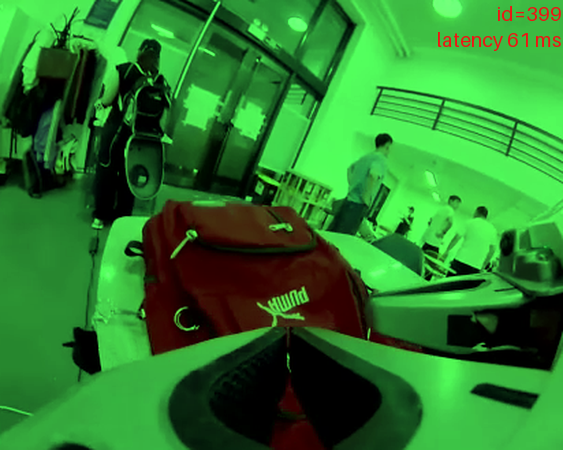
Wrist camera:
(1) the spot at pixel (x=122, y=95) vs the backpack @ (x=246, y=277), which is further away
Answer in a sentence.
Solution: The more distant is the spot at pixel (x=122, y=95).
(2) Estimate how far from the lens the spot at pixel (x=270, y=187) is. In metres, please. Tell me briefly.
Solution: Somewhere near 3.68 m.
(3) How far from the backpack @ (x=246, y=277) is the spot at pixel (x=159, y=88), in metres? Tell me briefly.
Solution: ~1.47 m
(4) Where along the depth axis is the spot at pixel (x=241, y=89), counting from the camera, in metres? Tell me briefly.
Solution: Around 2.84 m.
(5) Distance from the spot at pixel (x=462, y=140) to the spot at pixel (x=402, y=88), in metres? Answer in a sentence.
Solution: They're about 1.87 m apart.
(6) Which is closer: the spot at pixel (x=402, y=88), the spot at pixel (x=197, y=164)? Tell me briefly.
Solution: The spot at pixel (x=197, y=164), it seems.
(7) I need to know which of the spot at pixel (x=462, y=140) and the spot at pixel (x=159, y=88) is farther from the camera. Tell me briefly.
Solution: The spot at pixel (x=462, y=140), by depth.
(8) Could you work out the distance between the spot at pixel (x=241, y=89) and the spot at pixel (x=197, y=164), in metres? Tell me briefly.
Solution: ~1.36 m
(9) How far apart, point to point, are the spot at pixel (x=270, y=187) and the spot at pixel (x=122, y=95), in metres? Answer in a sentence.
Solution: I'd say 2.78 m.
